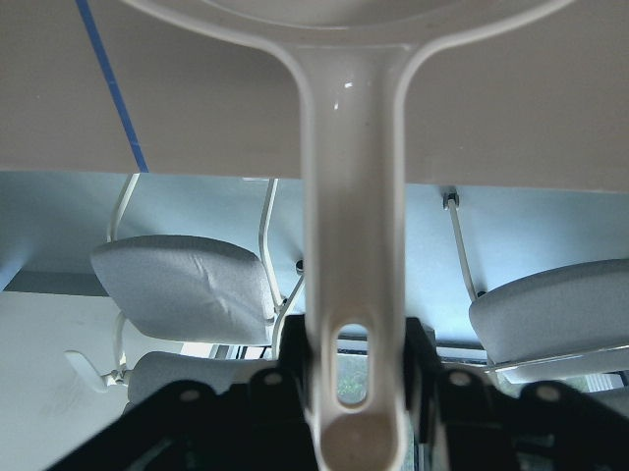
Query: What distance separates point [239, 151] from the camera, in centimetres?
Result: Point [239, 151] appears at a camera distance of 43.1 cm.
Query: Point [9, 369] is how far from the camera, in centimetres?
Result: The distance between the lens and point [9, 369] is 138.2 cm.
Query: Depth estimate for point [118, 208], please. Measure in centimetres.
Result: The camera is separated from point [118, 208] by 106.5 cm.
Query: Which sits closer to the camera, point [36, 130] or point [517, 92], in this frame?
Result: In this photo, of point [36, 130] and point [517, 92], the one closer to the camera is point [517, 92].
